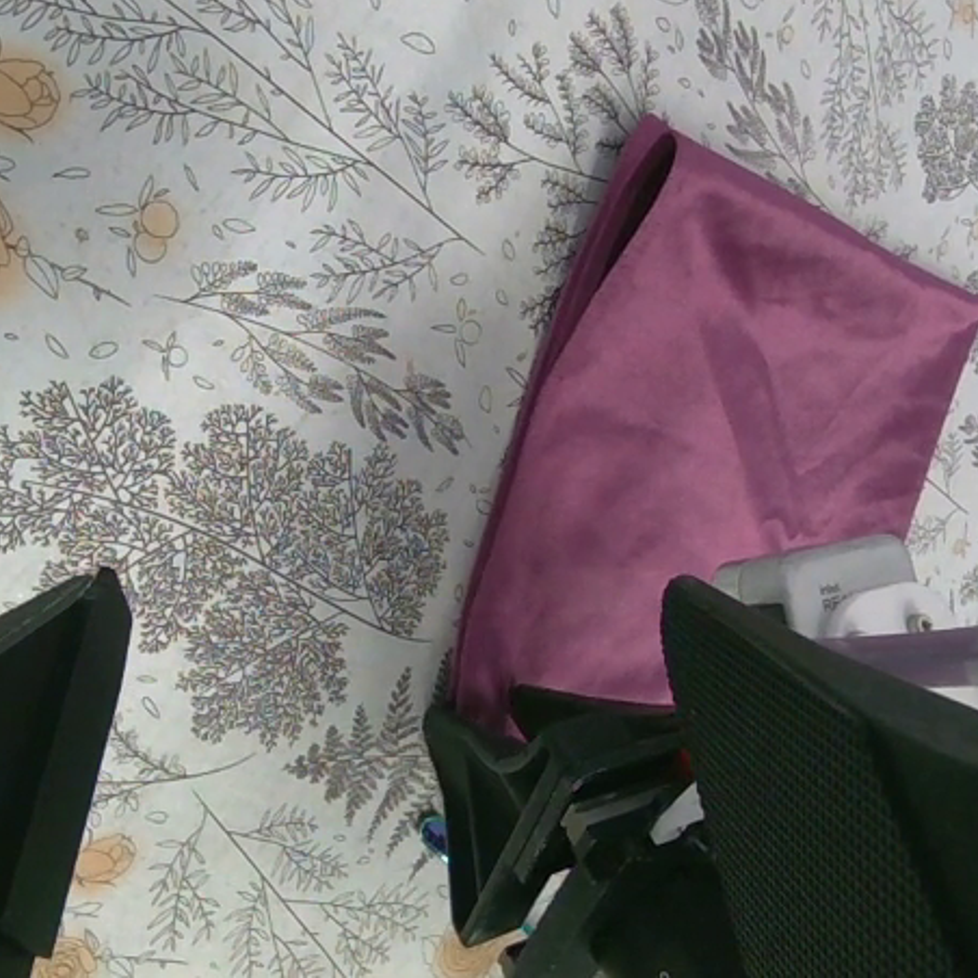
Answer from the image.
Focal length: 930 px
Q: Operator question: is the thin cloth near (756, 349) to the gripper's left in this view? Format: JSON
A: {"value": false}
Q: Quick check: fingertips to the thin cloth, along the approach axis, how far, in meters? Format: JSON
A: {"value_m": 0.190}
